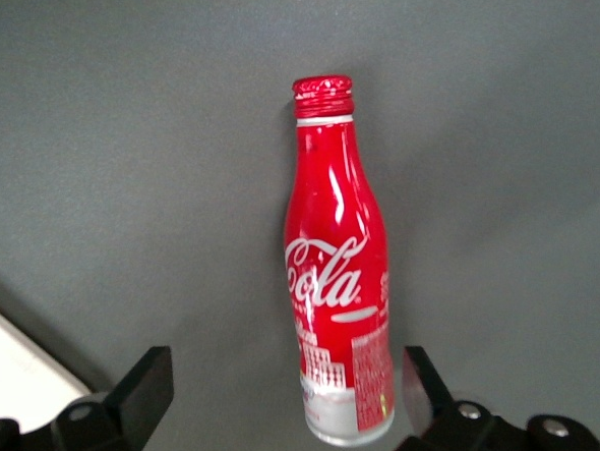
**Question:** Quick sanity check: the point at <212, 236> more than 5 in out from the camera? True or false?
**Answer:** True

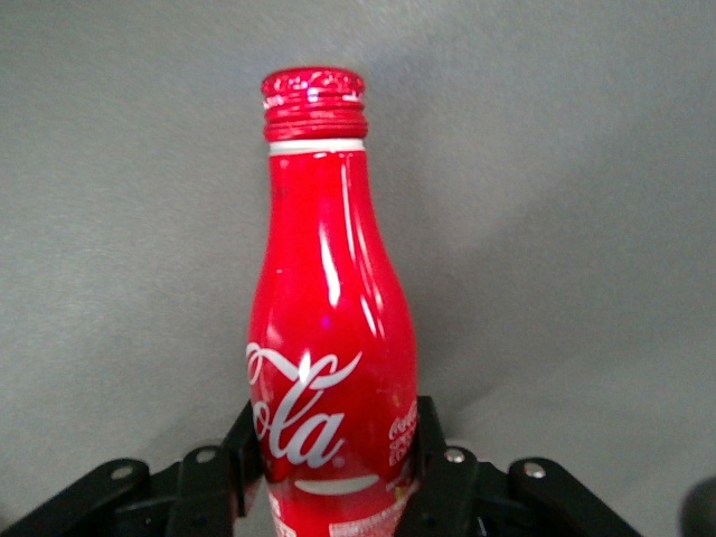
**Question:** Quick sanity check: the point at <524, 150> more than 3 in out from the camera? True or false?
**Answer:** True

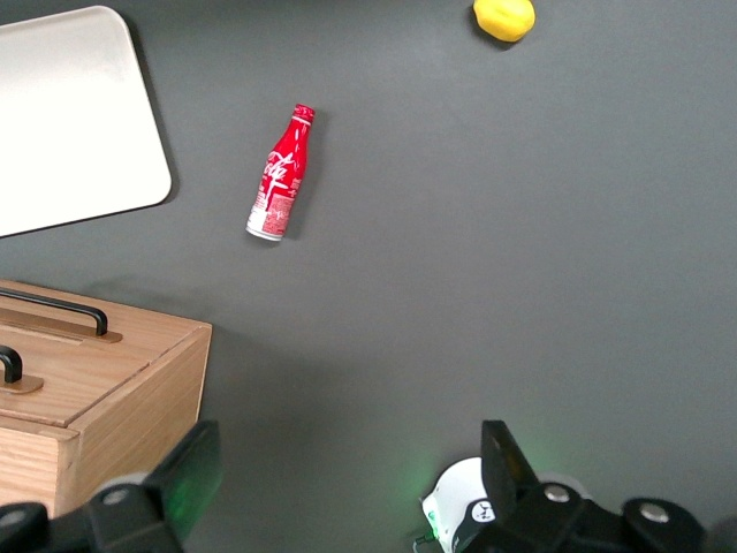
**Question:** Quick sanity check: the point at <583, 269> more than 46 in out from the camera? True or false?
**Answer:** False

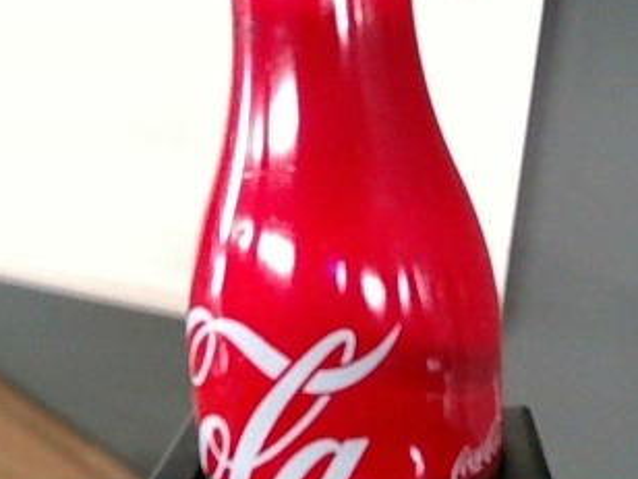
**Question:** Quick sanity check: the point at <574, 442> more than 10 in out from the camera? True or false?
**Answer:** True

